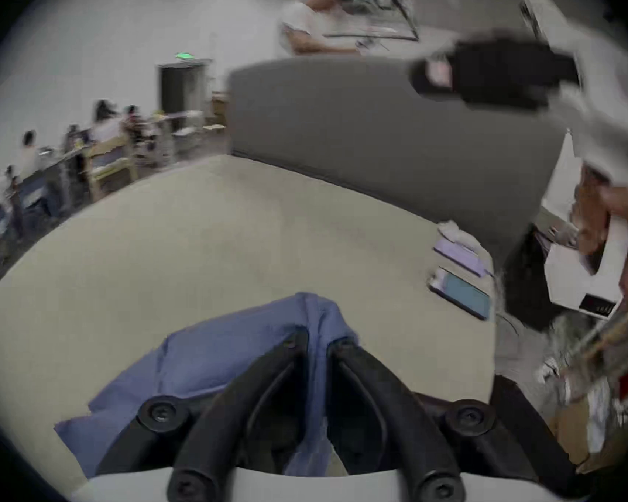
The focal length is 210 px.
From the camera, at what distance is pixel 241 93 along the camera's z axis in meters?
0.81

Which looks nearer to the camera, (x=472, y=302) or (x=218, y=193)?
(x=472, y=302)

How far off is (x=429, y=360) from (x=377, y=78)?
740 mm

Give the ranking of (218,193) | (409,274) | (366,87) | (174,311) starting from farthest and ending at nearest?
(218,193) > (366,87) > (409,274) > (174,311)

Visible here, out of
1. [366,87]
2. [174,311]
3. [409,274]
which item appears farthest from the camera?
[366,87]

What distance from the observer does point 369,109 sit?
0.56 metres

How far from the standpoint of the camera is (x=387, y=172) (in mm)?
644

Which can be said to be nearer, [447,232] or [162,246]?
[162,246]

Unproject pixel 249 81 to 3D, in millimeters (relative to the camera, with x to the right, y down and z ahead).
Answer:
(-315, -796, 747)

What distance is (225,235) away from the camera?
49.7 cm

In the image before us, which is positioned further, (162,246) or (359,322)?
(162,246)

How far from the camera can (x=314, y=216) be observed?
58.8 centimetres

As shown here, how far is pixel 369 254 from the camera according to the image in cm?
47.9

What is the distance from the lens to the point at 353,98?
1.846ft

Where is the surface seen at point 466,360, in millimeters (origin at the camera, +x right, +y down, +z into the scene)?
(261, 195, 270)

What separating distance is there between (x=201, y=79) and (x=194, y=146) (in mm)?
2772

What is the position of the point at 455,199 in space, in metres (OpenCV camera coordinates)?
(0.448, -0.158, 0.556)

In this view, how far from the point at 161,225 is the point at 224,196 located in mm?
233

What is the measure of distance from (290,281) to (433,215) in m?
0.53

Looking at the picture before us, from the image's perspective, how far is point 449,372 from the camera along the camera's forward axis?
0.849 ft

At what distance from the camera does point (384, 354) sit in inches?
11.56

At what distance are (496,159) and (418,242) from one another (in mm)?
355

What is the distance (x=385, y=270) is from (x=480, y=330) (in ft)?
0.80
